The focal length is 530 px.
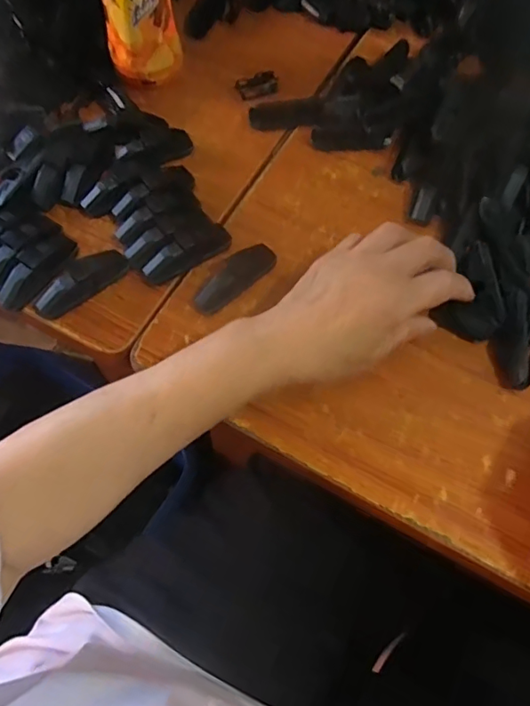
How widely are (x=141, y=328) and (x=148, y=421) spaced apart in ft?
0.33

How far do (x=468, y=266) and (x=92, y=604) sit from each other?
1.268ft

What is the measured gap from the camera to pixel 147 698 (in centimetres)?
27.5

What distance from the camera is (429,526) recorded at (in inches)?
13.72

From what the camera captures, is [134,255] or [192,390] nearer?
[192,390]

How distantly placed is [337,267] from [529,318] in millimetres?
159

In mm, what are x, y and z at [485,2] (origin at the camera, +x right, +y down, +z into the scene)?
(226, -360, 547)

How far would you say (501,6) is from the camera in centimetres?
54.1

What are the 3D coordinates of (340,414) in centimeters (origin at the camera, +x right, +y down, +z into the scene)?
(5.3, 4.4, 37.8)

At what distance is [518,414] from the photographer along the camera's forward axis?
38.3 centimetres

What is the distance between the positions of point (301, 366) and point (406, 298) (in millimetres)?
82

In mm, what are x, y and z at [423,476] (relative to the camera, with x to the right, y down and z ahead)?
(108, 84, 363)

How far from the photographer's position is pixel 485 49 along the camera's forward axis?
1.788 feet

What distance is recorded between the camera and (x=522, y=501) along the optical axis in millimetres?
356

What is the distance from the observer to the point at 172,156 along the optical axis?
0.47 meters

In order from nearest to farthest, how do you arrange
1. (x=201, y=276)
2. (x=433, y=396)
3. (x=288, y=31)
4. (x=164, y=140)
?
(x=433, y=396) < (x=201, y=276) < (x=164, y=140) < (x=288, y=31)

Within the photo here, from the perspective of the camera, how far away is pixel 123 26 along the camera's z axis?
46.6cm

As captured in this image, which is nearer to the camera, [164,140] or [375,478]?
[375,478]

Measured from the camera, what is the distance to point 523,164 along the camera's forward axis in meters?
0.44

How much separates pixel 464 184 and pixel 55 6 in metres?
0.41

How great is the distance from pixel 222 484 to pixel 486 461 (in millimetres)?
221

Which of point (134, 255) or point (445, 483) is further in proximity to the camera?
point (134, 255)

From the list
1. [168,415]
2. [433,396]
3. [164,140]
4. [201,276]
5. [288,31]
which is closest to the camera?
[168,415]
